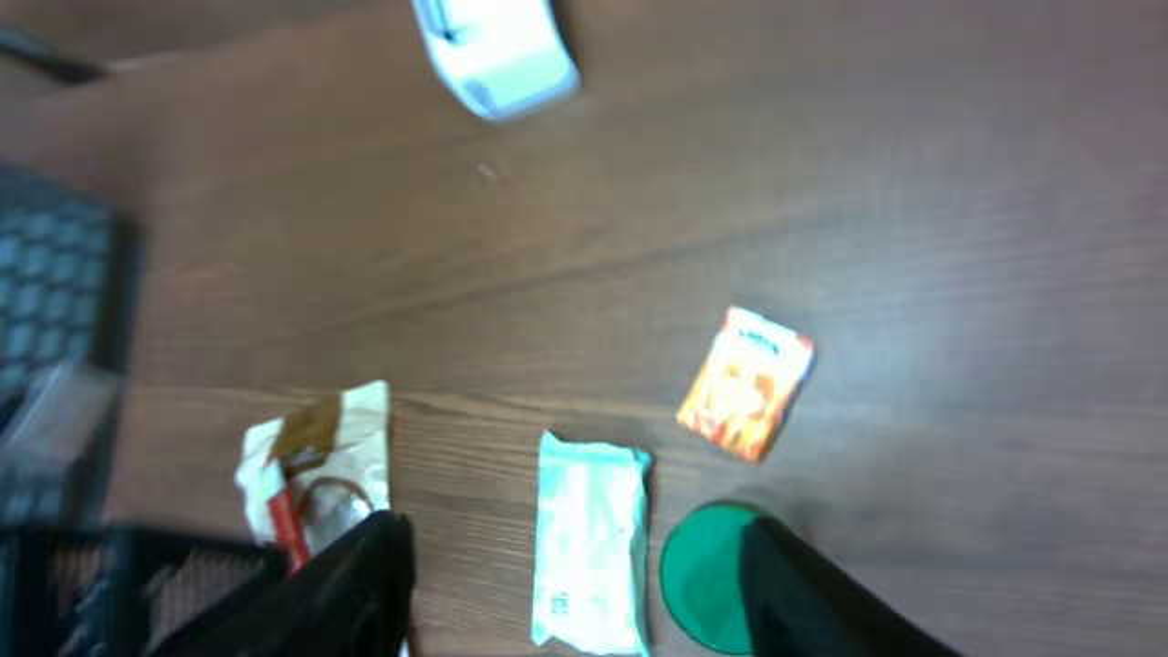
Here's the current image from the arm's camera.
Can you work out the 3D position of the teal pack relative to the camera? Please use x forward, y left, z up and give the numbers in cm.
(35.6, -0.9, -10.4)
